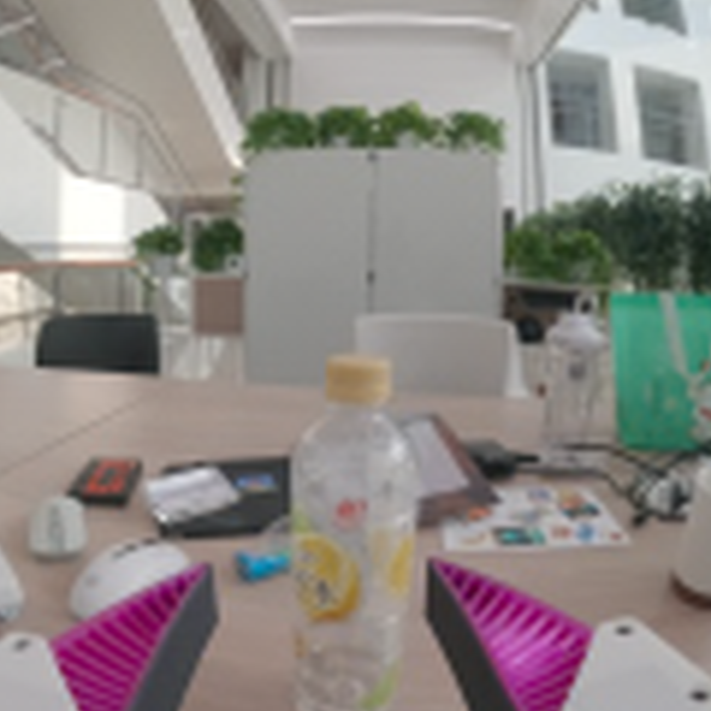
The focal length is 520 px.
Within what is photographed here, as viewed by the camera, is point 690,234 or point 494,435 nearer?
point 494,435

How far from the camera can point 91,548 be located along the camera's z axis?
44.4 centimetres

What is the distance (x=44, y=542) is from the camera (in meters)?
0.404

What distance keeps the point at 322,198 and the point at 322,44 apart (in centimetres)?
655.9

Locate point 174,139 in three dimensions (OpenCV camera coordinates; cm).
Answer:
(-259.7, -319.1, 680.0)

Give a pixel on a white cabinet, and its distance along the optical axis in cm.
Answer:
(376, 257), 312.8 cm

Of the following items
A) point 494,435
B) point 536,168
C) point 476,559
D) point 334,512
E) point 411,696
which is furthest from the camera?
point 536,168

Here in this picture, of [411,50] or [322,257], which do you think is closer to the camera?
[322,257]

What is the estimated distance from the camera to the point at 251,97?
8.238 meters

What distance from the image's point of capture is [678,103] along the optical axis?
18.761 ft

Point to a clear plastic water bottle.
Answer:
(358, 530)

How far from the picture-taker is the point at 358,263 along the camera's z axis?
314.1 centimetres

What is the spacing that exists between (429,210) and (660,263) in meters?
2.438

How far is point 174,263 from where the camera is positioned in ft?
11.229

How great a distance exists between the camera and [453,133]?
10.359ft

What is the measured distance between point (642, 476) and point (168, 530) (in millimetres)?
613

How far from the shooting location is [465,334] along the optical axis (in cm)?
117.9

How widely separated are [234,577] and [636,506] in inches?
18.64

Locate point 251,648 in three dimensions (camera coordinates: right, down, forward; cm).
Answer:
(-7.3, 21.4, 33.0)
